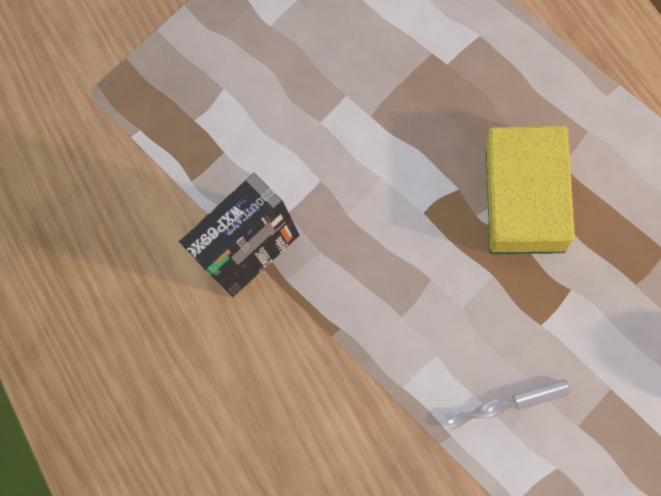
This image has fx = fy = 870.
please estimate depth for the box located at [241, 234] It's 596 mm away.
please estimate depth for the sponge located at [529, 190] It's 635 mm away.
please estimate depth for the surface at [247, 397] It's 657 mm away.
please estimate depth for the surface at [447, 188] It's 683 mm away.
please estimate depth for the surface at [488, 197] It's 668 mm away.
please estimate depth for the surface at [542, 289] It's 655 mm away.
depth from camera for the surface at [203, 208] Maybe 699 mm.
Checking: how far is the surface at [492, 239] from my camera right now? It's roughly 639 mm from the lens.
